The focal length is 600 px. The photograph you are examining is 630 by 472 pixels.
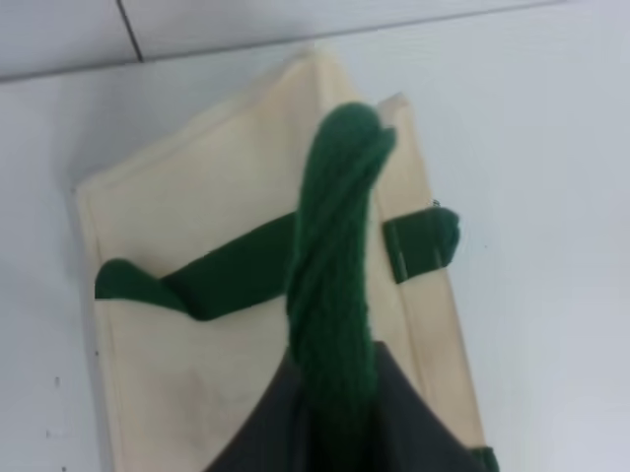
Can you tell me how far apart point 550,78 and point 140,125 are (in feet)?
1.063

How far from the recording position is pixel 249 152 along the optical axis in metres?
0.436

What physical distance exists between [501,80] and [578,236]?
13.7cm

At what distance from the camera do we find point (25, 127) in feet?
1.447

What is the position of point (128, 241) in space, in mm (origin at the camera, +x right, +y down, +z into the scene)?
(-134, 4, 434)

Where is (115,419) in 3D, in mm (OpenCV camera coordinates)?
(-138, 127, 417)

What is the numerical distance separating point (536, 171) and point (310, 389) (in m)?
0.417

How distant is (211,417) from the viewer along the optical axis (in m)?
0.415

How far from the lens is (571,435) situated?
1.455 feet

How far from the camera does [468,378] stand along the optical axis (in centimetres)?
43.3

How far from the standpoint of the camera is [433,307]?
17.04 inches

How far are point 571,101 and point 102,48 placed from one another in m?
0.364

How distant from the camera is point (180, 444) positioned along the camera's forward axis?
414 millimetres

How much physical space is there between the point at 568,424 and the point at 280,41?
363 mm

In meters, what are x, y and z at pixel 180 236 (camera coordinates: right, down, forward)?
(-0.097, 0.000, 0.433)

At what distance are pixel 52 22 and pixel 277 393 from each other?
14.98 inches

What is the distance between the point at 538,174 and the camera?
0.469 meters

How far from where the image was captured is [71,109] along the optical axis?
44.6 centimetres
